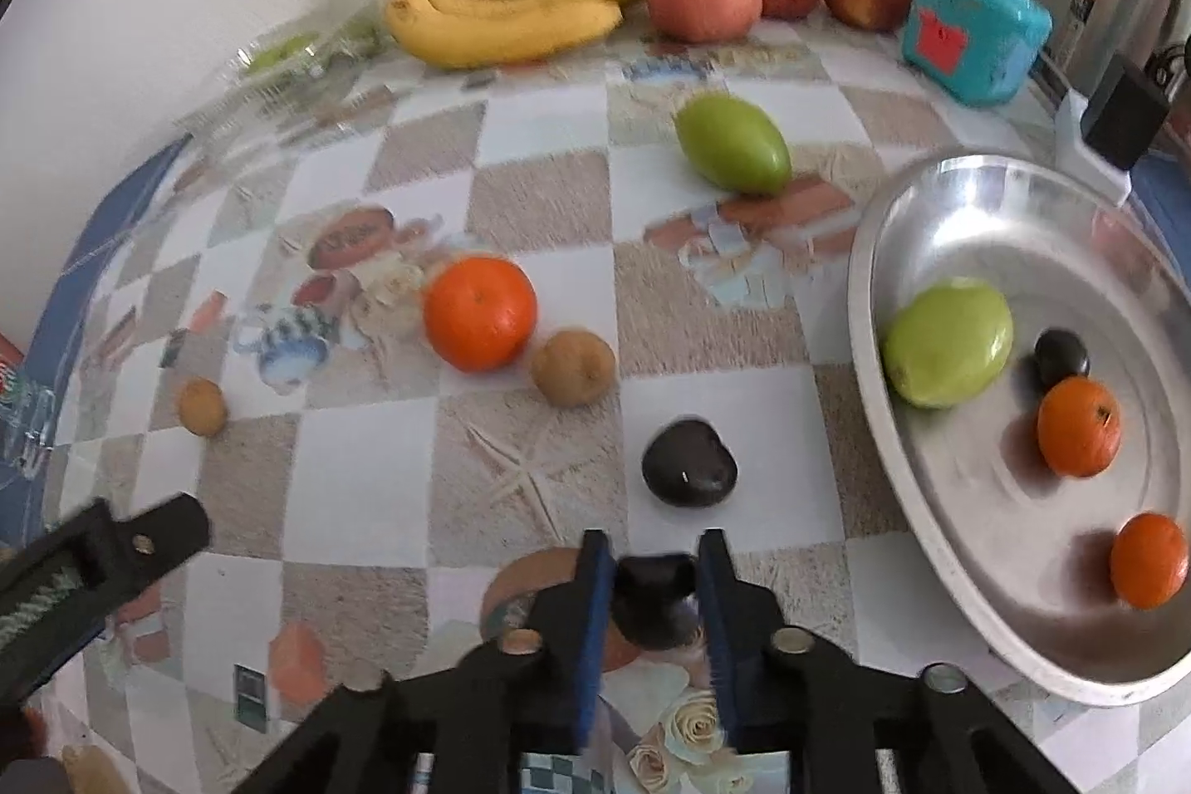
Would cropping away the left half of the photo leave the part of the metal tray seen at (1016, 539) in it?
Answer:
yes
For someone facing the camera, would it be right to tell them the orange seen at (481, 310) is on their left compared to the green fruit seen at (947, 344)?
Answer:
no
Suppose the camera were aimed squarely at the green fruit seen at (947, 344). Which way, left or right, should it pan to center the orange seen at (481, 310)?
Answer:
left
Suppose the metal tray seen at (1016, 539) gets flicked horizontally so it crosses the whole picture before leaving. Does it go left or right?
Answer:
left
